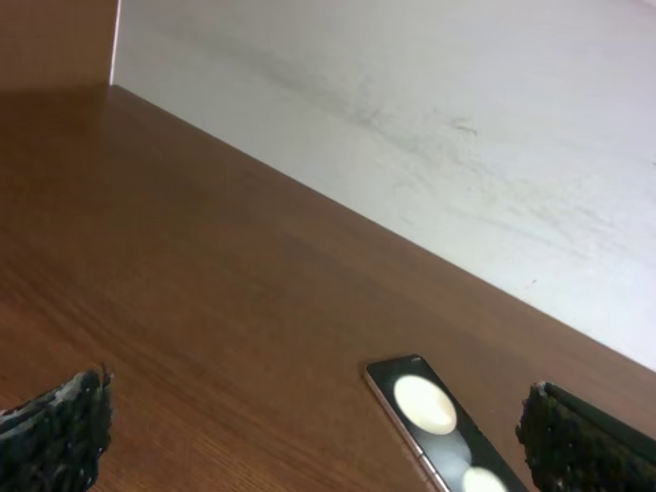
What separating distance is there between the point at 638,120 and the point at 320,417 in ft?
1.56

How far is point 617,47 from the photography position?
1.574 ft

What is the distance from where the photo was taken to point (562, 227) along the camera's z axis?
0.56 metres

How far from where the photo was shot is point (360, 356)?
391 mm

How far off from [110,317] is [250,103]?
0.41 metres

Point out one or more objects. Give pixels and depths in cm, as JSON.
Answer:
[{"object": "pale wall", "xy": [502, 151], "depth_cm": 55.3}]

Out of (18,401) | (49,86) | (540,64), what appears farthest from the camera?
(49,86)

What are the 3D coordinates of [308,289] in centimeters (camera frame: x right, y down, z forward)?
(-2.0, 4.3, 44.3)

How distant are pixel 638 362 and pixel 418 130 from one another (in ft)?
1.40

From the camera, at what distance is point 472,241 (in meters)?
0.60

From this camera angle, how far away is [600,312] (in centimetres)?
58.3

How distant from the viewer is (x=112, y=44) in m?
0.67

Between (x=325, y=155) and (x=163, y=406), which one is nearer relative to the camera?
(x=163, y=406)

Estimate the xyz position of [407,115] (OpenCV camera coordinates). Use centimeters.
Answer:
(10.3, -16.8, 57.3)

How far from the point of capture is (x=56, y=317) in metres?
0.30

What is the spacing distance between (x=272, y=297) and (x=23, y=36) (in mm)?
459

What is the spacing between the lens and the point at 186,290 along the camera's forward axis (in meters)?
0.37

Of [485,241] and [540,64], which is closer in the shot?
[540,64]
